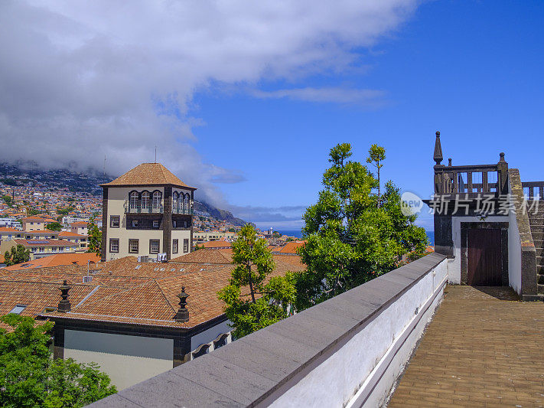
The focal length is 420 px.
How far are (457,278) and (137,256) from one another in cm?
4269

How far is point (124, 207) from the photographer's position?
51069 mm

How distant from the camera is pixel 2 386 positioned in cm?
1465

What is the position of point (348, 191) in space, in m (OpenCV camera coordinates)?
(2.73, -0.44, 15.17)

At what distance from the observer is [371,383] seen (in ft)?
12.4

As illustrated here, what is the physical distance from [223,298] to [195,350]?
4588 millimetres

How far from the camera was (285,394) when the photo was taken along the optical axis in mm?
2345

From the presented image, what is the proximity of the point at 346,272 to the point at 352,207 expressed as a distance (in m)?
2.31

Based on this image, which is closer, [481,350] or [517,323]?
[481,350]

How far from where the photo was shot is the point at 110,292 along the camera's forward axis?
23.2m

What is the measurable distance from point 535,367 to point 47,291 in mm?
27048

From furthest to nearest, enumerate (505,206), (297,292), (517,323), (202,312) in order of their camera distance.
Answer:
(202,312)
(297,292)
(505,206)
(517,323)

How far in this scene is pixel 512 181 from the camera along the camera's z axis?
12031 mm

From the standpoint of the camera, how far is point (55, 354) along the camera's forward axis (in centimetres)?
2070

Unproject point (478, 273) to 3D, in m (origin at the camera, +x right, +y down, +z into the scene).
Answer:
(6.07, 2.05, 12.53)

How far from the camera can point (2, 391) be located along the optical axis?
14.6 m

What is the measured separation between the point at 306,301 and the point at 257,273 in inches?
135

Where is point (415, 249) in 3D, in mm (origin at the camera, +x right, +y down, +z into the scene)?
(5788, 1831, 17208)

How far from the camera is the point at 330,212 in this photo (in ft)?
49.5

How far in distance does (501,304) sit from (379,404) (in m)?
6.74

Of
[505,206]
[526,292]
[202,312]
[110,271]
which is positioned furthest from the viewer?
[110,271]

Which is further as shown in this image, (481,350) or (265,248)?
(265,248)

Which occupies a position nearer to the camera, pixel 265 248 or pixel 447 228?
pixel 447 228
